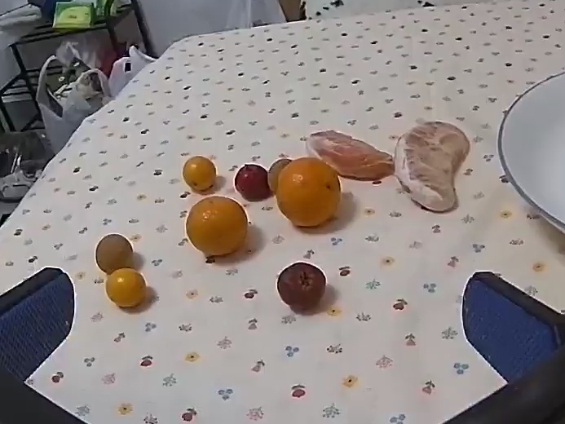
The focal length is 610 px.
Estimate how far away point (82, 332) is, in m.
0.348
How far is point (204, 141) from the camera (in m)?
0.518
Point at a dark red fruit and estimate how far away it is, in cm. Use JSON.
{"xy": [302, 286], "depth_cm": 32.2}
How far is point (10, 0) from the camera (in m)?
2.225
